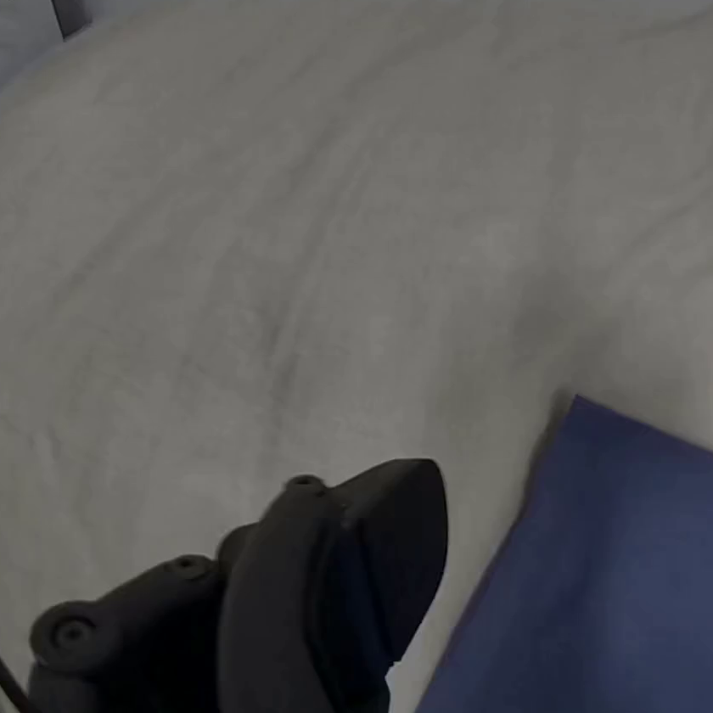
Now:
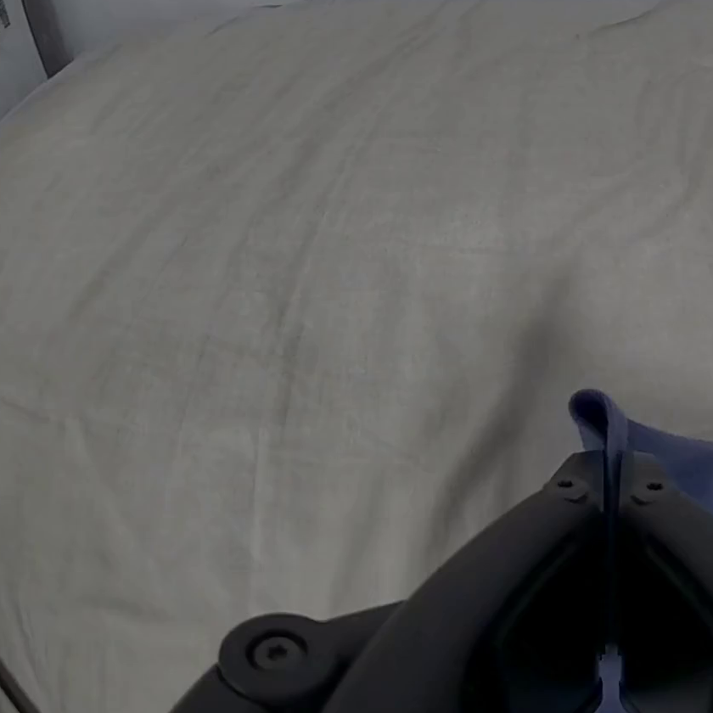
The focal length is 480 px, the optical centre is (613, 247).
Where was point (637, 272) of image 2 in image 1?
[700, 315]
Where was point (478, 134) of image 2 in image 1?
[516, 135]
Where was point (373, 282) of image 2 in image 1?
[385, 307]
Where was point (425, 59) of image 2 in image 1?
[460, 46]
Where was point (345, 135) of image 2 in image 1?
[365, 125]
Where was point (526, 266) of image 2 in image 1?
[570, 301]
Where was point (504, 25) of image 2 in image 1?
[548, 15]
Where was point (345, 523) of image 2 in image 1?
hidden
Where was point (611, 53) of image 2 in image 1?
[665, 55]
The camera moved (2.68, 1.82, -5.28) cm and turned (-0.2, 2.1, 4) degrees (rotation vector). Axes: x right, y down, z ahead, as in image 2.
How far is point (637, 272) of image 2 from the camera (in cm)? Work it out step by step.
In image 1: (700, 315)
Lens distortion: small
Corrected for the turn = (700, 315) rotated by (0.2, -2.1, -4) degrees = (686, 307)
Disparity in x = 686 − 637 = 49 px
Pixels from centre = 686 − 613 = 73 px
Depth = (focal length × move right − pixels from centre × move ahead) ÷ disparity = (480 × 2.68 − 73 × (-5.28)) ÷ 49 = (1286.4 − (-385.44)) ÷ 49 = 1671.84 ÷ 49 = 34.1 cm
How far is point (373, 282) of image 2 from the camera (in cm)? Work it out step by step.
In image 1: (385, 307)
Lens distortion: too large to triangulate
Depth ≈ 29.7 cm
